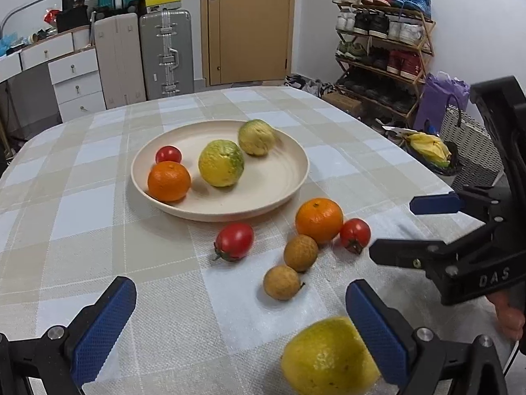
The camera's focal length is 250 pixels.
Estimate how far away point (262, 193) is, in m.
0.305
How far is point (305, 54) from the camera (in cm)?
251.2
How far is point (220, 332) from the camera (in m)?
0.181
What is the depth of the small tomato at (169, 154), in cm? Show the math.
Physical span ≈ 3.6 cm
Edges: (155, 154), (181, 154)
Span in the image = 181 - 155 = 26 px
Depth = focal length * physical span / span in the image = 250 * 3.6 / 26 = 34.6 cm
